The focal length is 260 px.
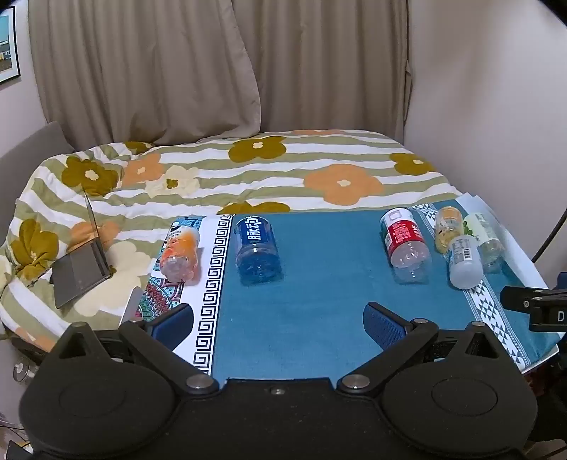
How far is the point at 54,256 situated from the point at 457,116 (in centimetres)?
174.7

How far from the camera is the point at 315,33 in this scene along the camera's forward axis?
3.448 feet

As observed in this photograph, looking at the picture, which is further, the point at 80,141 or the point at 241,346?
the point at 80,141

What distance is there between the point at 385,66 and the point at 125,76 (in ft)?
4.848

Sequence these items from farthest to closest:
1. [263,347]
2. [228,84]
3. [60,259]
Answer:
[228,84], [60,259], [263,347]

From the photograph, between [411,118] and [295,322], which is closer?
[295,322]

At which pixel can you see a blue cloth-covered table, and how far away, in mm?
(319, 283), 390 mm

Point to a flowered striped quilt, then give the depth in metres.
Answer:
[248,170], 1.031 metres

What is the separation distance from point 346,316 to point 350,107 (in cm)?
141.9

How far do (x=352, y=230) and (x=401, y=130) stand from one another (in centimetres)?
127.0

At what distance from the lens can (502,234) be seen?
1.217 feet

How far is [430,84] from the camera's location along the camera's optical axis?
100.0cm

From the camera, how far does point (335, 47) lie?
111.8 centimetres

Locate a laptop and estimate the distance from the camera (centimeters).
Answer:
(83, 262), 69.2 centimeters

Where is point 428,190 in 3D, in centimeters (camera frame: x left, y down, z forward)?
(-54.3, -20.0, 83.3)

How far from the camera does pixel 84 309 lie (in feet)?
1.868

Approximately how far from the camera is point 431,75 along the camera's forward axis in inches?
37.83

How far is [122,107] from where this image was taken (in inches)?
46.19

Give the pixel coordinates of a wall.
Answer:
(496, 106)

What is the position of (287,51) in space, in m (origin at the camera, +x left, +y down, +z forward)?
(-0.048, -1.022, 1.120)

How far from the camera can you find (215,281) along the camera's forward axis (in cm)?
40.0
